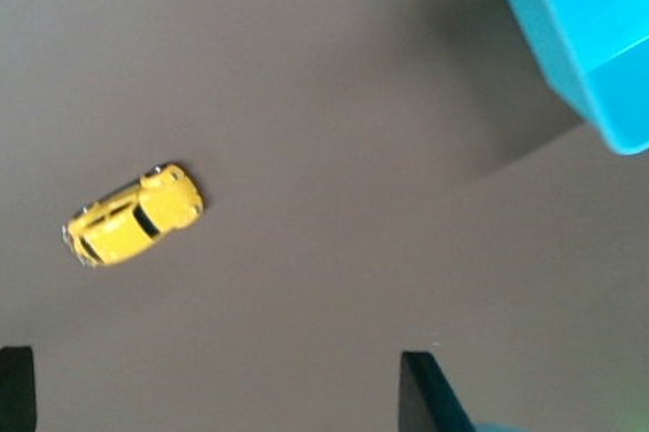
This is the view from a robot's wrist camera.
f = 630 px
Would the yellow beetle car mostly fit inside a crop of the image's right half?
no
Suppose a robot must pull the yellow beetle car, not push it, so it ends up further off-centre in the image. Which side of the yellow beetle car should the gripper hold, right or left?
left
